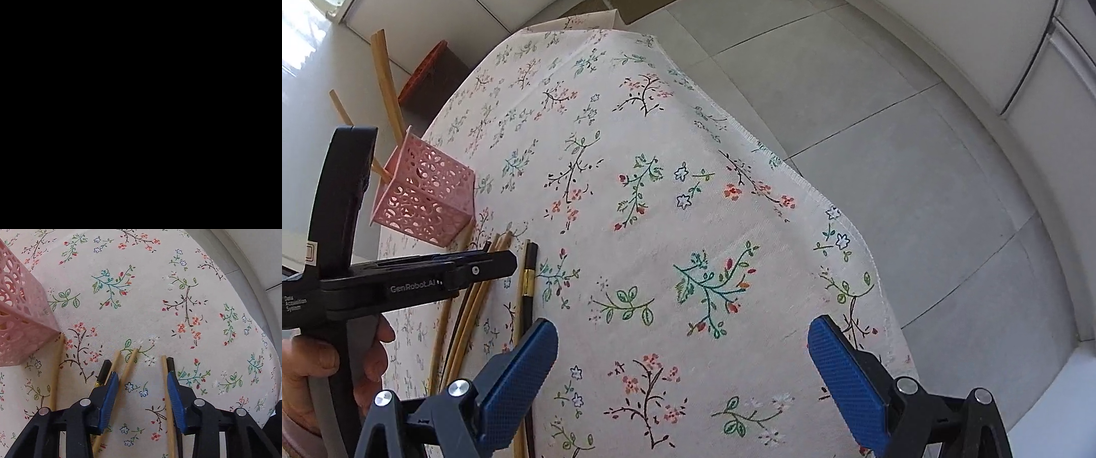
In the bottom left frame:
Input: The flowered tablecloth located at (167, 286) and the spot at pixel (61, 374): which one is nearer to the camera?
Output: spot at pixel (61, 374)
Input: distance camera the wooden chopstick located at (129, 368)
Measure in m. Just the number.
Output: 0.130
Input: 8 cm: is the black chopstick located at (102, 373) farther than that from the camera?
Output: yes
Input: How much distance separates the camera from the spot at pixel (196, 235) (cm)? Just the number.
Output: 47.8
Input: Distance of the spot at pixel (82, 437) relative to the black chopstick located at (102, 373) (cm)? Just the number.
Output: 7.3
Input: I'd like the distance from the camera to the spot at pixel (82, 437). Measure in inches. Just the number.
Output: 2.1
